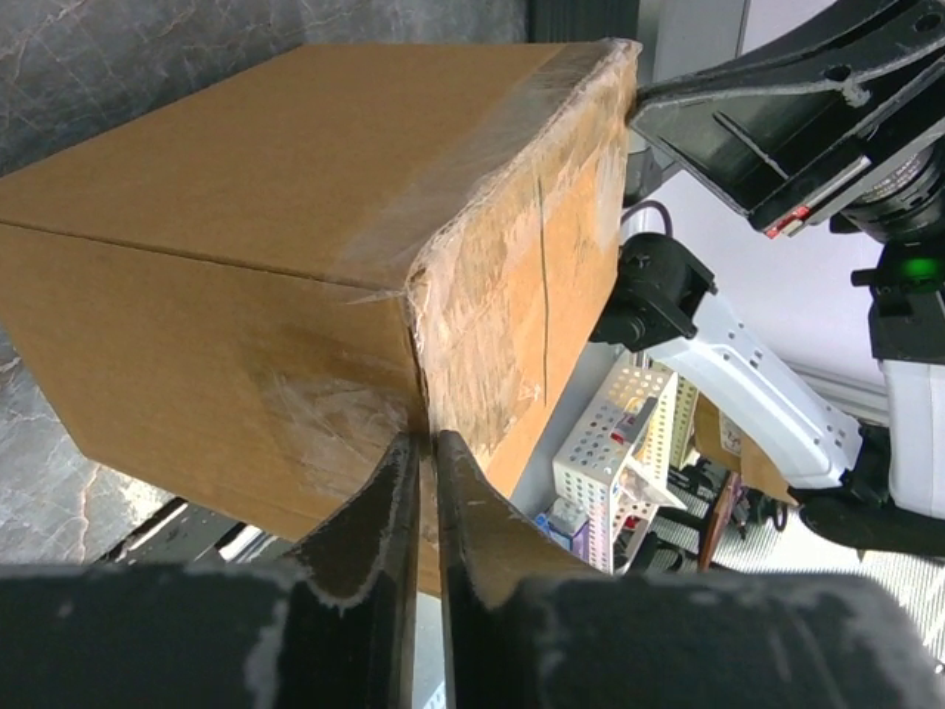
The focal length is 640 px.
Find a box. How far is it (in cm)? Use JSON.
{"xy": [293, 273], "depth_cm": 13.4}
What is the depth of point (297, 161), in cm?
18.5
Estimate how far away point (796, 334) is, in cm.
79.1
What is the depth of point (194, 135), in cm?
21.9
